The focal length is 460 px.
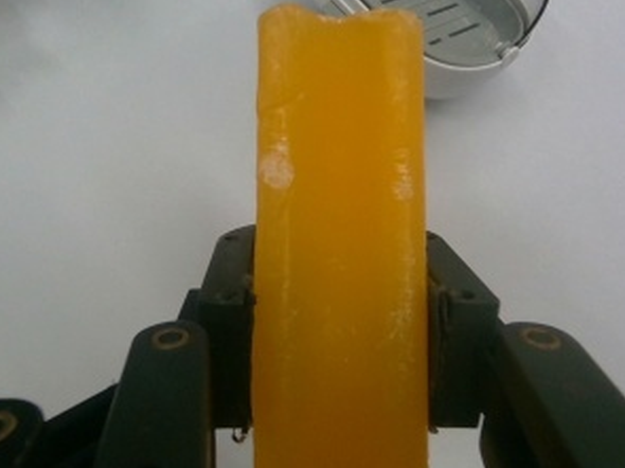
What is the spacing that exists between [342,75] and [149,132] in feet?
0.64

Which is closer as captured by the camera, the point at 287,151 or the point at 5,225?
the point at 287,151

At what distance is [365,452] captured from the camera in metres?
0.08

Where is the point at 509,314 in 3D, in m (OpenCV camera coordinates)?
(0.095, 0.039, 0.228)

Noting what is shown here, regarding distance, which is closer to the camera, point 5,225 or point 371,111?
point 371,111

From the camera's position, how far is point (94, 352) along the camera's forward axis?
0.22 m

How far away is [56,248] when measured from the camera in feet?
0.76

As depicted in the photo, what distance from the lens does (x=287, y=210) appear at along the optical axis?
83mm

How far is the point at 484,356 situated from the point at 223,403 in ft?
0.15

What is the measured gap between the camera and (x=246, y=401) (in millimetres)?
79

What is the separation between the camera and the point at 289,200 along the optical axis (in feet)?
0.27

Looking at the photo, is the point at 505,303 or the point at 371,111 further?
the point at 505,303

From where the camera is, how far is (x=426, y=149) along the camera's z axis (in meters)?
0.25

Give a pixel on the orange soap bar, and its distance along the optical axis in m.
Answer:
[337,246], 0.082 m

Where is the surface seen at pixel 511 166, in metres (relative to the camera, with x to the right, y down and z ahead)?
(0.106, -0.036, 0.251)

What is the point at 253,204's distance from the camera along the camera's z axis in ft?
0.79

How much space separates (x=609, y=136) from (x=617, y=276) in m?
0.08

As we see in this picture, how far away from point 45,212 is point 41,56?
0.10 meters
